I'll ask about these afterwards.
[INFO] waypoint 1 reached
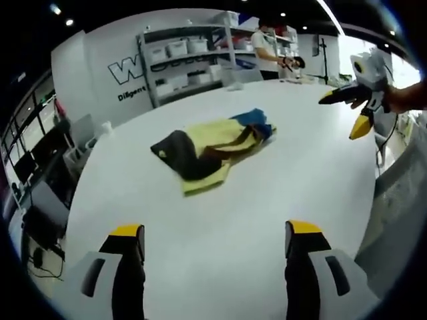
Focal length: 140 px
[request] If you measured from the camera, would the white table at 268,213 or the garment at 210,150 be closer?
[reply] The white table
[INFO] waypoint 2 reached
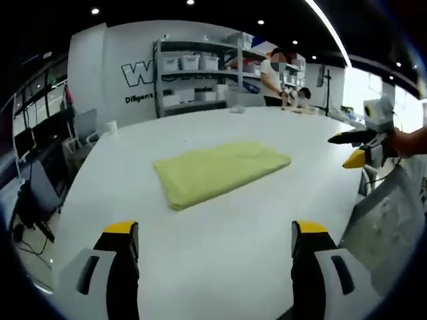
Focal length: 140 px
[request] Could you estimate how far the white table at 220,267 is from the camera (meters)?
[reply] 0.157 m
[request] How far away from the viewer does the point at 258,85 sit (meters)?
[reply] 3.347 m
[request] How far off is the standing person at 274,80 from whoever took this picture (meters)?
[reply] 1.537 m
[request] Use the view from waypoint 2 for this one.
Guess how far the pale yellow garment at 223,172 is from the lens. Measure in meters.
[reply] 0.356 m
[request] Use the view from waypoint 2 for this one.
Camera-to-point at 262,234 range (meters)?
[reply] 0.201 m
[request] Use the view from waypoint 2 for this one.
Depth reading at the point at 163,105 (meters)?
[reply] 1.918 m
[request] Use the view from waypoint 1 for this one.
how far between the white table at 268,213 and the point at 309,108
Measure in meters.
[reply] 0.562 m
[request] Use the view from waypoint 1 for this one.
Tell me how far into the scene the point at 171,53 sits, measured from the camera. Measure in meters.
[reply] 1.606 m
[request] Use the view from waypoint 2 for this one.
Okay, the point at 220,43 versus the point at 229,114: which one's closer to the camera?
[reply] The point at 229,114
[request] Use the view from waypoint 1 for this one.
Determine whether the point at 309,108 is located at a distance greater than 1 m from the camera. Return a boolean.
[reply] False
